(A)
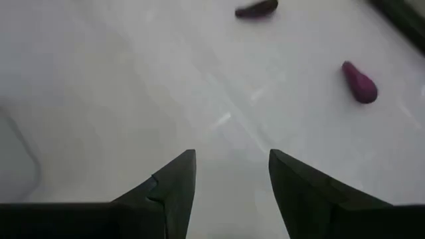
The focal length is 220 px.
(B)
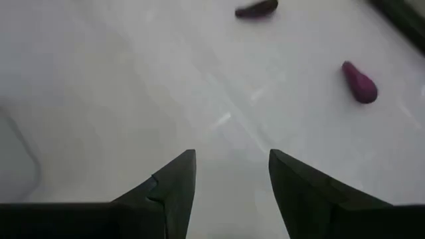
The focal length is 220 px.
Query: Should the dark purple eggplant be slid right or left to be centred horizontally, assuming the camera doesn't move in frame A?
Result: Left
